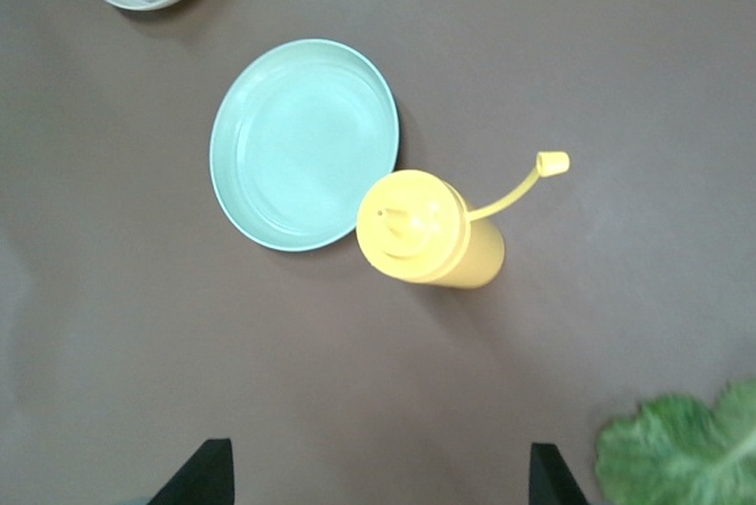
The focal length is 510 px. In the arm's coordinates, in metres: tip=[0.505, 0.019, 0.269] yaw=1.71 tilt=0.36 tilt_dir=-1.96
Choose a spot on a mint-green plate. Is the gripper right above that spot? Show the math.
Mint-green plate: at (305, 135)
Going straight down, the gripper lands at: (504, 360)
Gap right in the image ≈ -0.186 m
Gap up in the image ≈ 0.211 m
Image right, in the arm's axes = (cos(yaw), sin(yaw)) = (cos(1.71), sin(1.71)) = (-0.139, 0.990)
Image up, in the arm's axes = (-sin(yaw), cos(yaw)) = (-0.990, -0.139)
Move = gap right * image right + gap up * image up = -0.186 * (-0.139, 0.990) + 0.211 * (-0.990, -0.139) = (-0.183, -0.213) m
Target = tip + move = (0.505, 0.019) + (-0.183, -0.213) = (0.322, -0.194) m
Distance to move = sqrt((-0.183)^2 + (-0.213)^2) = 0.281 m
Lined up (within 0.02 m)? 0.281 >= 0.02, so no
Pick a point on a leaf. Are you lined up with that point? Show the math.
Leaf: at (684, 463)
Going straight down, the gripper lands at: (504, 360)
Gap right in the image ≈ 0.132 m
Gap up in the image ≈ -0.069 m
Image right, in the arm's axes = (cos(yaw), sin(yaw)) = (cos(1.71), sin(1.71)) = (-0.139, 0.990)
Image up, in the arm's axes = (-sin(yaw), cos(yaw)) = (-0.990, -0.139)
Move = gap right * image right + gap up * image up = 0.132 * (-0.139, 0.990) + (-0.069) * (-0.990, -0.139) = (0.050, 0.140) m
Target = tip + move = (0.505, 0.019) + (0.050, 0.140) = (0.555, 0.159) m
Distance to move = sqrt(0.050^2 + 0.140^2) = 0.149 m
Lined up (within 0.02 m)? 0.149 >= 0.02, so no
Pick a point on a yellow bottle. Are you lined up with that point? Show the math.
Yellow bottle: at (421, 235)
Going straight down, the gripper lands at: (504, 360)
Gap right in the image ≈ -0.018 m
Gap up in the image ≈ 0.085 m
Image right, in the arm's axes = (cos(yaw), sin(yaw)) = (cos(1.71), sin(1.71)) = (-0.139, 0.990)
Image up, in the arm's axes = (-sin(yaw), cos(yaw)) = (-0.990, -0.139)
Move = gap right * image right + gap up * image up = -0.018 * (-0.139, 0.990) + 0.085 * (-0.990, -0.139) = (-0.082, -0.030) m
Target = tip + move = (0.505, 0.019) + (-0.082, -0.030) = (0.423, -0.011) m
Distance to move = sqrt((-0.082)^2 + (-0.030)^2) = 0.087 m
Lined up (within 0.02 m)? 0.087 >= 0.02, so no
